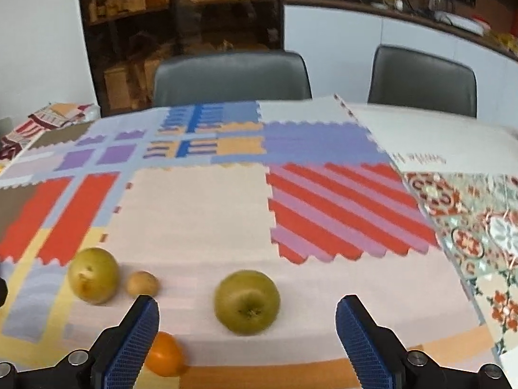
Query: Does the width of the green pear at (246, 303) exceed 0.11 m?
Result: no
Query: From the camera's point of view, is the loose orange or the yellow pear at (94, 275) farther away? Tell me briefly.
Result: the yellow pear
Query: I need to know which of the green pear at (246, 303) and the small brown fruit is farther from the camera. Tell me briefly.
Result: The more distant is the small brown fruit.
